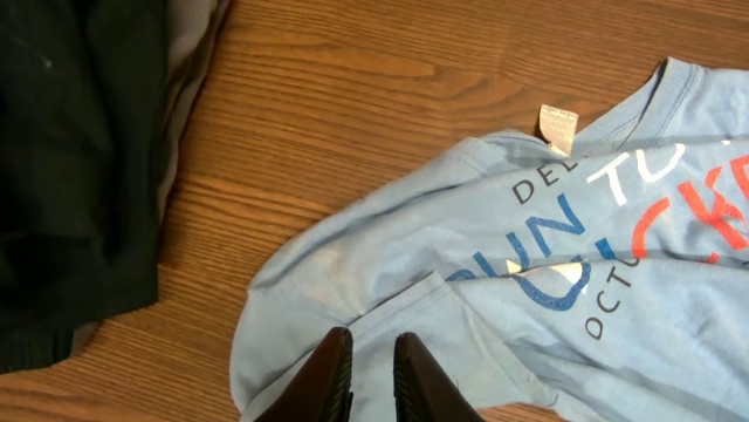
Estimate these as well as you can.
Would the centre of the photo get closer to the cloth at (552, 261) if the cloth at (552, 261) were nudged slightly leftward?
=> Yes.
Which direction, left or right, would a camera pan that heads toward the cloth at (552, 261)?
=> Right.
If the picture stays fixed, which way must the frame move to put the black garment at (84, 151) in the centre, right or left?
=> Left.
